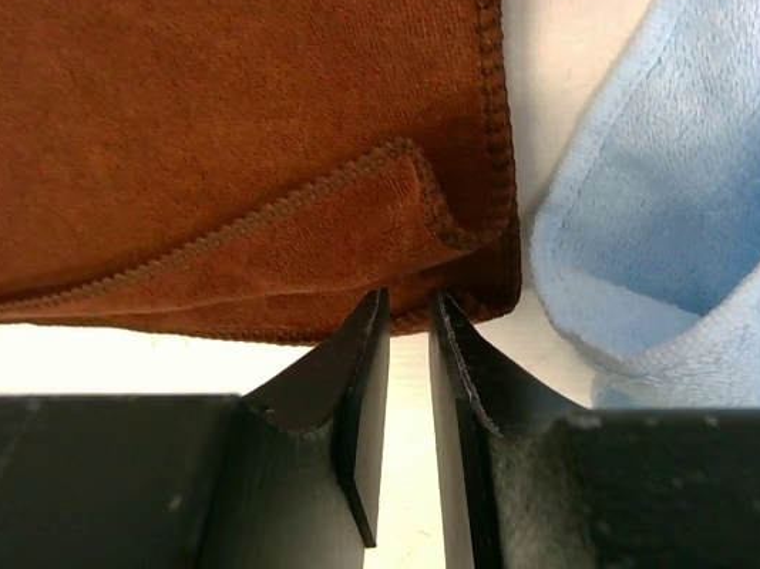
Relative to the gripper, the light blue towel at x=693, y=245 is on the right.
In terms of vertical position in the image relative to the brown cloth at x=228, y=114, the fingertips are further down.
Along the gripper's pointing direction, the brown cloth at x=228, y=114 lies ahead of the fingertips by 4.3 cm.
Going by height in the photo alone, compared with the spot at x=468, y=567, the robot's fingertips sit higher.
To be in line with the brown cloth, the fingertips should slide 5.0 cm left.
